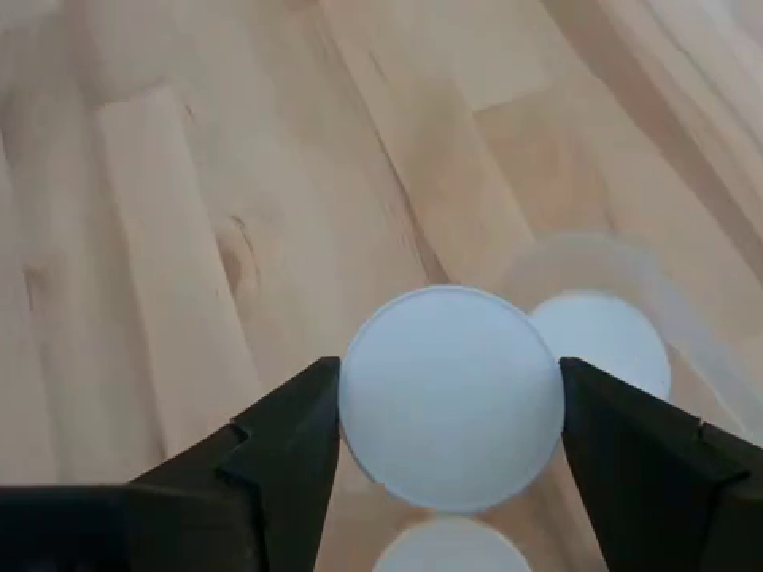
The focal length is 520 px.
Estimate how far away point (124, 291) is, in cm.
23.7
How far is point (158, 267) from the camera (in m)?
0.24
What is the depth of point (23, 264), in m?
0.24
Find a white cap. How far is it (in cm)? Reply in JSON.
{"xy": [450, 378], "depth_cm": 10.1}
